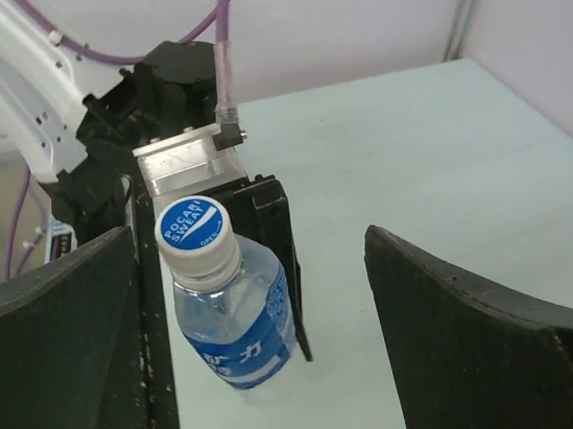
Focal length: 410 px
Operator: Is the fingertip distance to the Pocari Sweat bottle shorter than 0.023 m? Return a boolean.
Robot: false
Operator: Measure how far the blue label near (x=247, y=362) is from the gripper's fingertips. Give it in m. Tell me briefly.
Robot: Around 0.092 m, I'd say.
